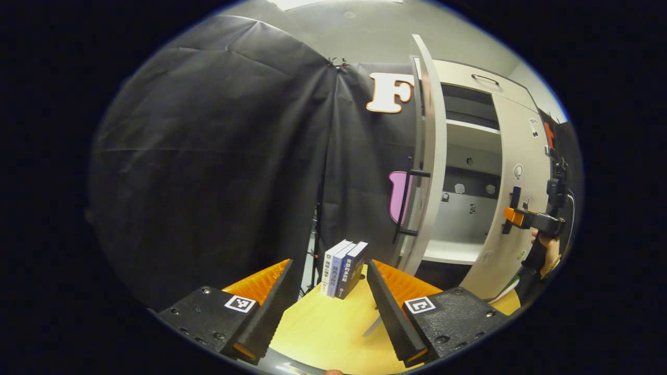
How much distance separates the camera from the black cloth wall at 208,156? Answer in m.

0.339 metres

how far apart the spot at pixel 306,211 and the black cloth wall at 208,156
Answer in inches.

19.0 inches

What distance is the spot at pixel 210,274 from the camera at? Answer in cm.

34.8 centimetres

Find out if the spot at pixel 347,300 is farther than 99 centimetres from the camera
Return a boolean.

False

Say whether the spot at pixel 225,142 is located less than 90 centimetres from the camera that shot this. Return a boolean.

True

